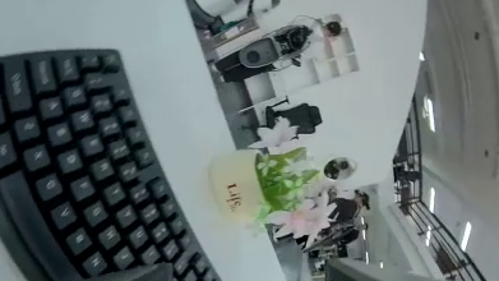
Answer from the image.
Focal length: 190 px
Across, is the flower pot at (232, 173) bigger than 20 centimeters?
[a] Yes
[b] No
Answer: b
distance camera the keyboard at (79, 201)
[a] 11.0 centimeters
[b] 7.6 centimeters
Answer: a
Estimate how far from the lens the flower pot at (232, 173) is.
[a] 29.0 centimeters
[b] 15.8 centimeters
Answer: a
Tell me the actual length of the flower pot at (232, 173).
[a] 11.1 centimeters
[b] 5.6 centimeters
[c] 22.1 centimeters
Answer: a
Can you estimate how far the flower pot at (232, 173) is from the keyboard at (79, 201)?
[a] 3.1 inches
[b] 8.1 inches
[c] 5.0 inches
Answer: b
